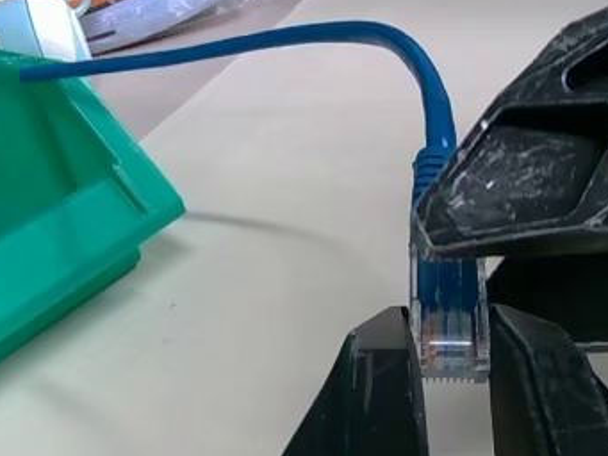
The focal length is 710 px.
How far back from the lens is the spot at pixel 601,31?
8.3 centimetres
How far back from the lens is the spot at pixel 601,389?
6.8 centimetres
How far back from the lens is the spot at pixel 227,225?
29.7 centimetres
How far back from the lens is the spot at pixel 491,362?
8.3 centimetres
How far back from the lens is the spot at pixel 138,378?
23.1 centimetres
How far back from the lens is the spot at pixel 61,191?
28.6 centimetres
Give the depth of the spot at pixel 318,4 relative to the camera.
48.3 centimetres
